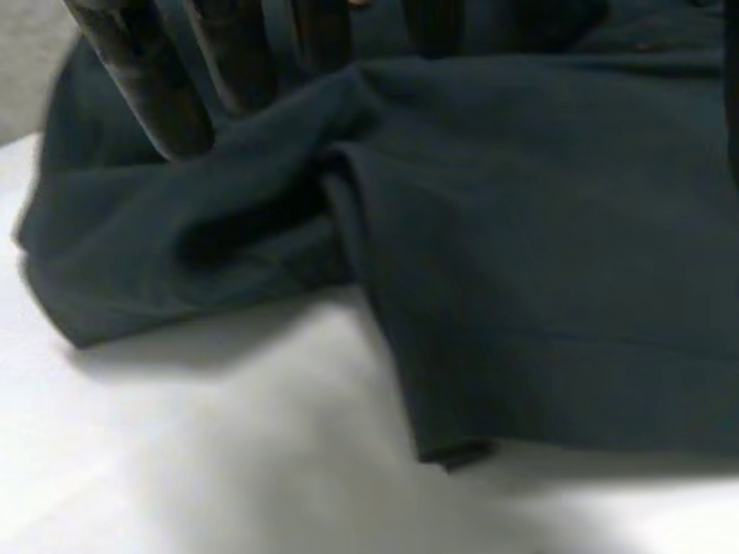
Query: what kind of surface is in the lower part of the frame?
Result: It's a plain white surface with soft shadows on it.
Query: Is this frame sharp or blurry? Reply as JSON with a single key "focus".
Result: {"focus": "blurry"}
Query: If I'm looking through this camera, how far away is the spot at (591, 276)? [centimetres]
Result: 22
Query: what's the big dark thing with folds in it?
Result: It's a piece of dark fabric, possibly a garment.
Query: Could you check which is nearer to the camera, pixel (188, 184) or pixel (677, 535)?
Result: pixel (677, 535)
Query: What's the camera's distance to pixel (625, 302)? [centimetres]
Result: 21
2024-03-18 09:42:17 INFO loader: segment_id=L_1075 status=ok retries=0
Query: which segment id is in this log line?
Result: L_1075
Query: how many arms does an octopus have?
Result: Eight arms
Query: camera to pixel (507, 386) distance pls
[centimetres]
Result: 20
